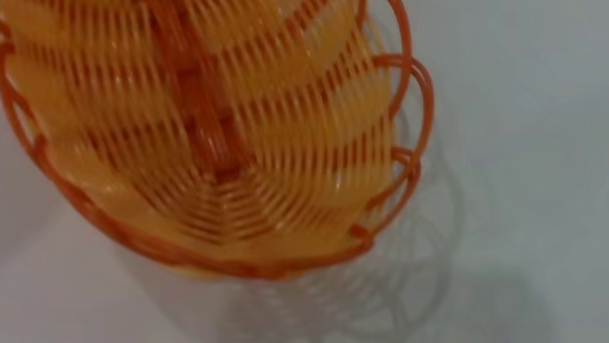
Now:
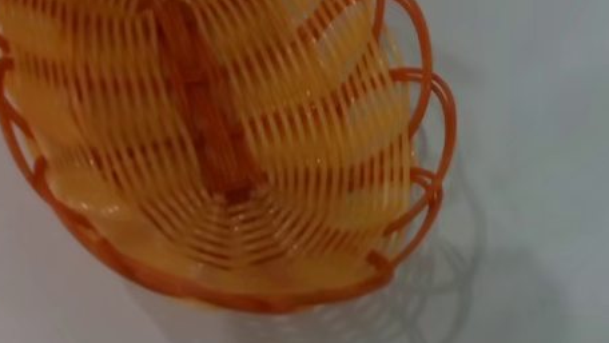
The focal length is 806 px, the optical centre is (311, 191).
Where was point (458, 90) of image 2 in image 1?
[439, 79]
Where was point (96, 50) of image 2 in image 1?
[93, 38]
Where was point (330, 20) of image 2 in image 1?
[316, 12]
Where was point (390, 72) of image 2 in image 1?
[372, 58]
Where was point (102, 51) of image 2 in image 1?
[98, 40]
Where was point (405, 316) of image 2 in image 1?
[387, 291]
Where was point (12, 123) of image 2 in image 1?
[14, 103]
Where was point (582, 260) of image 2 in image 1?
[556, 239]
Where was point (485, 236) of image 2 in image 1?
[464, 216]
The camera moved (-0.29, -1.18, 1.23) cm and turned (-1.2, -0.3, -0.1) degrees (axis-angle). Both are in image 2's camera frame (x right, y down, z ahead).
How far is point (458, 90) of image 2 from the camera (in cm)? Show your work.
In image 1: (439, 79)
Lens distortion: small
With the camera's turn undone = (439, 79) rotated by (1.2, 0.3, 0.1) degrees = (444, 62)
Shift in y = 62 - 90 = -28 px
Pixels from centre = 62 - 191 = -129 px
Depth = (focal length · move down - pixels from centre · move ahead) / shift = (806 · (-1.18) - (-129) · 1.23) / (-28) = (-951.08 - (-158.67)) / (-28) = -792.41 / (-28) = 28.3 cm
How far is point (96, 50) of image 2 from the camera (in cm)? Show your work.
In image 1: (93, 38)
Lens distortion: small
With the camera's turn undone = (93, 38) rotated by (1.2, 0.3, 0.1) degrees = (97, 20)
Shift in y = 20 - 50 = -30 px
Pixels from centre = 20 - 191 = -171 px
Depth = (focal length · move down - pixels from centre · move ahead) / shift = (806 · (-1.18) - (-171) · 1.23) / (-30) = (-951.08 - (-210.33)) / (-30) = -740.75 / (-30) = 24.7 cm
